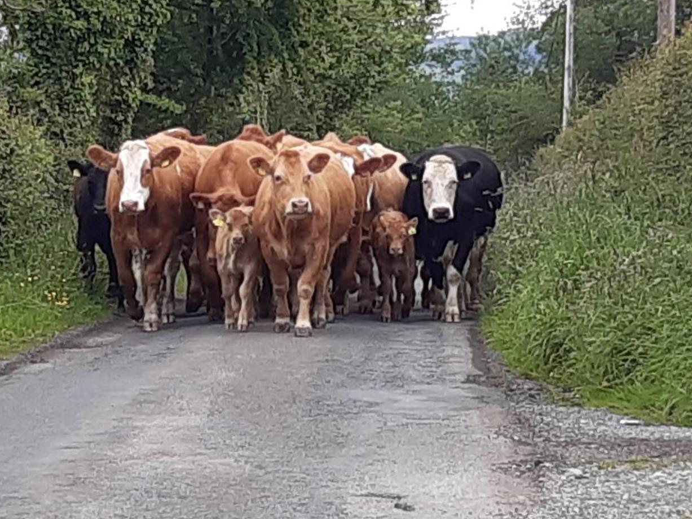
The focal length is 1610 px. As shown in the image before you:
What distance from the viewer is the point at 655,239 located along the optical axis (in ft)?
46.1

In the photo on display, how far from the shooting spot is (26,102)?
22.8 m

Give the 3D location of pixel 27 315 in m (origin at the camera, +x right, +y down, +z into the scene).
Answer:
(-3.27, 0.58, 16.39)

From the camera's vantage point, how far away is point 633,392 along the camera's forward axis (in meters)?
11.0

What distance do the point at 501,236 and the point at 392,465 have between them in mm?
11785

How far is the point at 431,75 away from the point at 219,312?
56.2m

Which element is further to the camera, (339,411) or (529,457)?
(339,411)

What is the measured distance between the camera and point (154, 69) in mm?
27548

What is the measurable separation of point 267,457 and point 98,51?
15445mm

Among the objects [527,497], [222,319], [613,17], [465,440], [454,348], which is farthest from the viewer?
[613,17]

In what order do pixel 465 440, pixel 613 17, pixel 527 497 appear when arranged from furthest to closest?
pixel 613 17, pixel 465 440, pixel 527 497

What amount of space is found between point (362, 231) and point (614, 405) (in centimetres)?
879

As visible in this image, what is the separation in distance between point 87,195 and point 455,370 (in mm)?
7989

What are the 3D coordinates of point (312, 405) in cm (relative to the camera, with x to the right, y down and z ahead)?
(-23, 99, 1087)

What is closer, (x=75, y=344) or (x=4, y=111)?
(x=75, y=344)

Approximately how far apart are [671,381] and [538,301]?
10.6 feet

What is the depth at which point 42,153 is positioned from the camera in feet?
65.6

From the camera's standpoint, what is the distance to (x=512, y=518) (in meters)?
7.32

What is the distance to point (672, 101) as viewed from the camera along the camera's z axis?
17.5 metres

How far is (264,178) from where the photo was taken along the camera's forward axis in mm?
17174

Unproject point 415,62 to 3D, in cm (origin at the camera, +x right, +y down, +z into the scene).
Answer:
(231, -657, 5398)

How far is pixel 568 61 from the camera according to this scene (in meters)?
46.0

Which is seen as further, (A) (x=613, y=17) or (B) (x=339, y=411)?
(A) (x=613, y=17)
